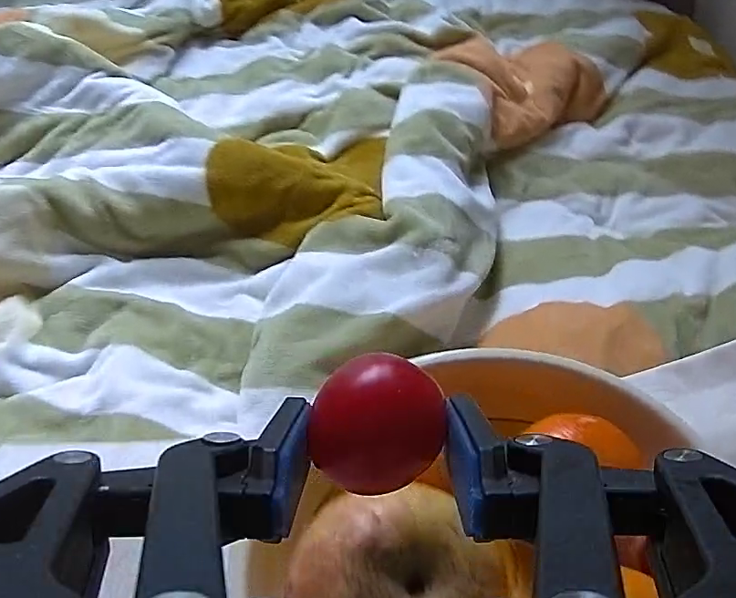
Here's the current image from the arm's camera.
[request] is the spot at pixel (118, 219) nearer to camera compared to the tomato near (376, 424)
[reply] No
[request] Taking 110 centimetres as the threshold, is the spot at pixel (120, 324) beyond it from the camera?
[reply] No
